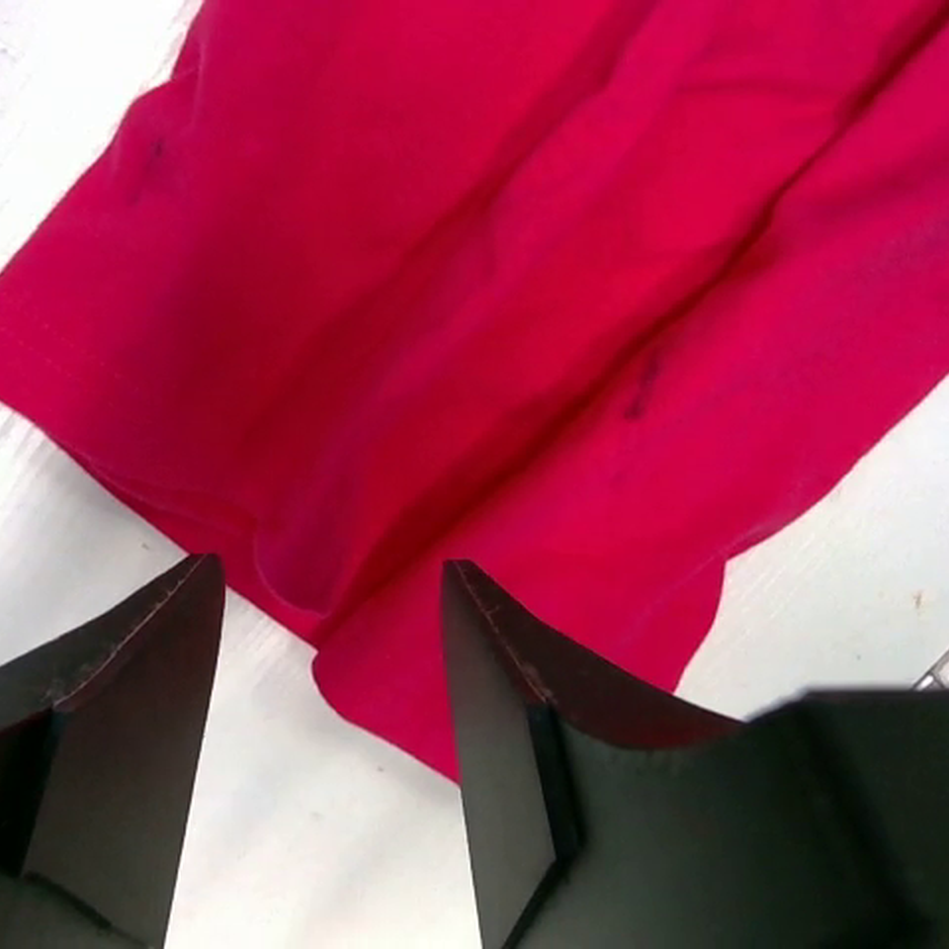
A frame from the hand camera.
<question>Need the left-right offset of the cloth at (550, 291) wrt the fingertips.
A: 5.2 cm right B: 5.2 cm left</question>
<answer>A</answer>
<question>Please report the distance between the lens and the cloth at (550, 291).
A: 11.7 cm B: 4.4 cm C: 7.2 cm D: 19.2 cm</question>
<answer>D</answer>
